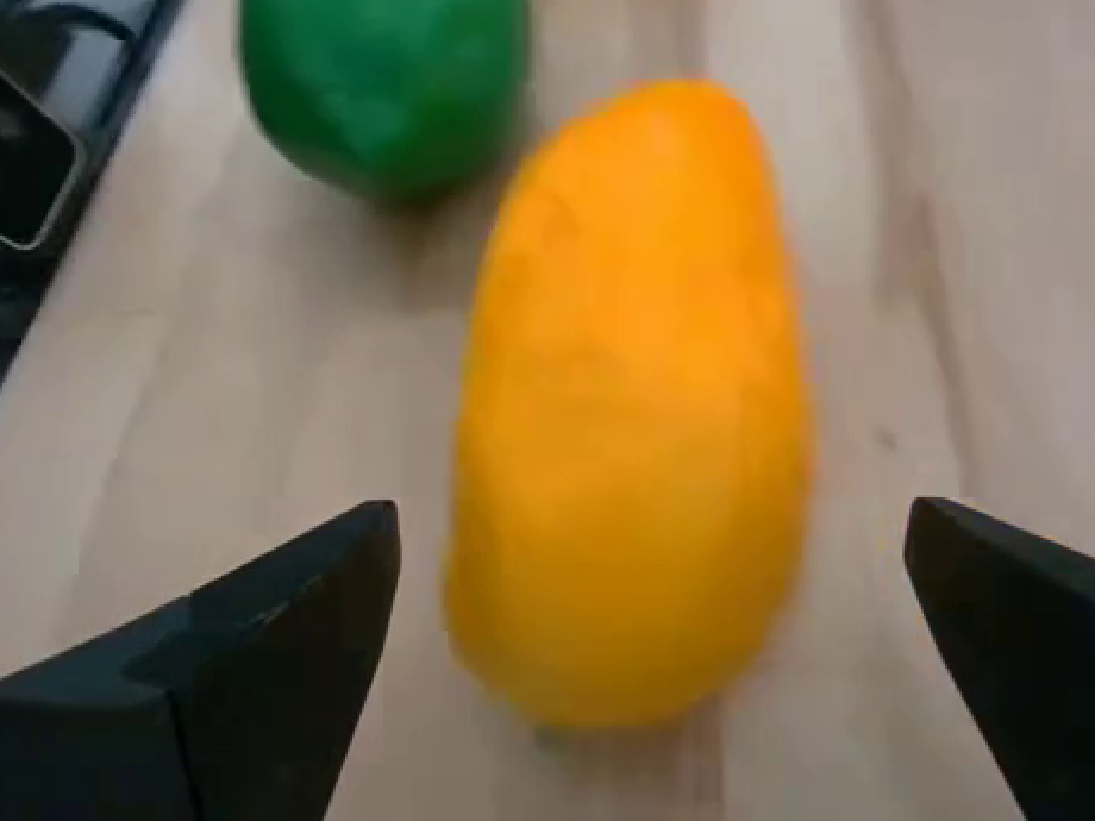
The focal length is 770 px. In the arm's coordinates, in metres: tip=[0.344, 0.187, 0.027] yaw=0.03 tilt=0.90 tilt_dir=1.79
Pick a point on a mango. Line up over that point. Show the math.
Mango: pixel (629, 405)
Spot straight below the gripper: (651, 528)
Offset right in the picture: about 0.000 m
Offset up in the picture: about 0.011 m
Picture right, in the arm's axes = (cos(yaw), sin(yaw)) = (cos(0.03), sin(0.03)) = (1.000, 0.030)
Picture up, in the arm's axes = (-sin(yaw), cos(yaw)) = (-0.030, 1.000)
Move = offset right * picture right + offset up * picture up = 0.000 * (1.000, 0.030) + 0.011 * (-0.030, 1.000) = (0.000, 0.011) m
Target = tip + move = (0.344, 0.187) + (0.000, 0.011) = (0.344, 0.198) m
Distance to move = sqrt(0.000^2 + 0.011^2) = 0.011 m
Lined up already (within 0.02 m)? 0.011 < 0.02, so yes
